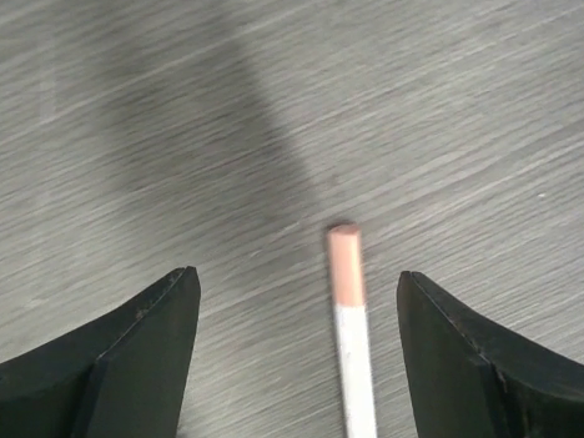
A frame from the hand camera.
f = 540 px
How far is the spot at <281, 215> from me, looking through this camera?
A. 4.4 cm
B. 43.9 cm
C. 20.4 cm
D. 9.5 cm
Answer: C. 20.4 cm
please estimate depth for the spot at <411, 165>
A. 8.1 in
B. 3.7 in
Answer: A. 8.1 in
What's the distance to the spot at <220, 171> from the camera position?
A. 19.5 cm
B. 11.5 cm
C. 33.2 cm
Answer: A. 19.5 cm
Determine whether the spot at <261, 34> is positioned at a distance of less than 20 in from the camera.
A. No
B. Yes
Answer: B. Yes
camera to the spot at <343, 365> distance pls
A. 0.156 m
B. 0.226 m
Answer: B. 0.226 m
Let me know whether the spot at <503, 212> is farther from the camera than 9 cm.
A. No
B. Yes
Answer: B. Yes
